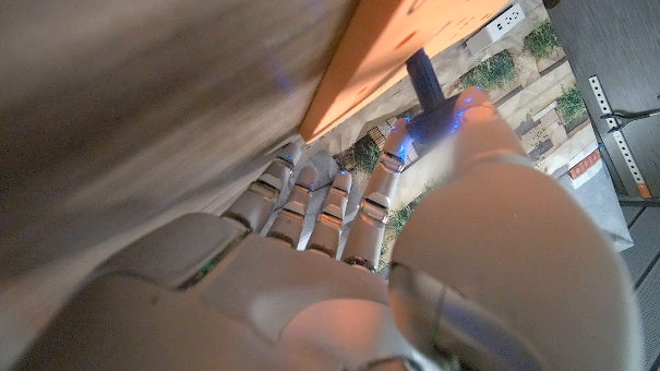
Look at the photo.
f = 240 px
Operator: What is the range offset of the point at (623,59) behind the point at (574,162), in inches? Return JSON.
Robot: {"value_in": 26.1}
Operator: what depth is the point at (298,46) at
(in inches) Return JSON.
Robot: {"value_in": 2.5}
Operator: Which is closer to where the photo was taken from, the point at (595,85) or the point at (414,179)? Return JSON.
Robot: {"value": "point at (414,179)"}
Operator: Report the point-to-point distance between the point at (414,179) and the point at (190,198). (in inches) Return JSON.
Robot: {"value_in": 23.5}
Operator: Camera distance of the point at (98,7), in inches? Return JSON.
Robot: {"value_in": 1.1}
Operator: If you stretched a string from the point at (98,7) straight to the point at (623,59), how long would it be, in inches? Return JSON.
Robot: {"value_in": 95.2}
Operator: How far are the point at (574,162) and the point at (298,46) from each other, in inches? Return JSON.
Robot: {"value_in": 43.4}
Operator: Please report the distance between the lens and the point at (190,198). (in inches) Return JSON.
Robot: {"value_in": 5.2}
